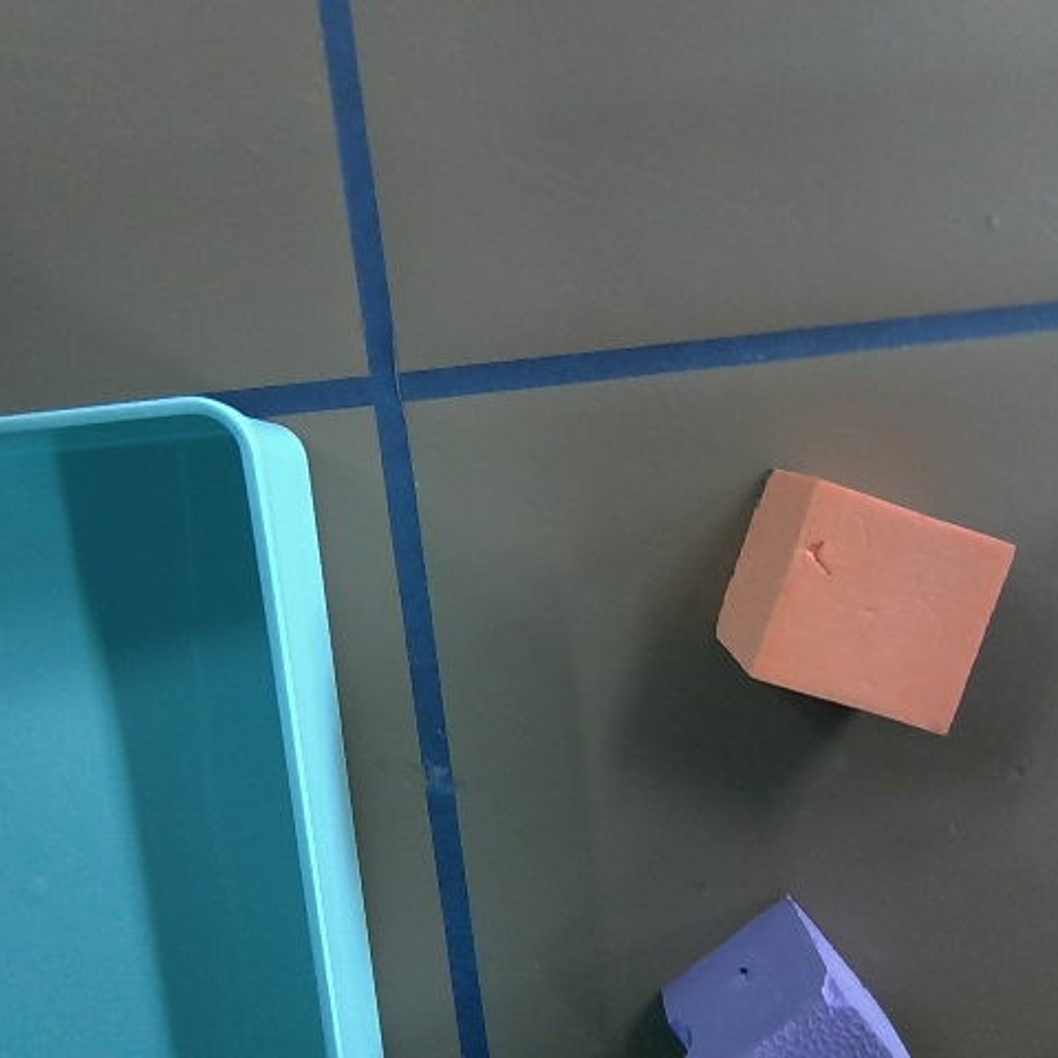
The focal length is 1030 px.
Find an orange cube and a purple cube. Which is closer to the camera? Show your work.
Orange cube: at (860, 600), depth ≈ 29.7 cm
Purple cube: at (772, 992), depth ≈ 33.3 cm
Depths: 29.7 < 33.3
Answer: orange cube
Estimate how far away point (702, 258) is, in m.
0.339
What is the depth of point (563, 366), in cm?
34.1
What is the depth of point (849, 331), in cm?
34.5
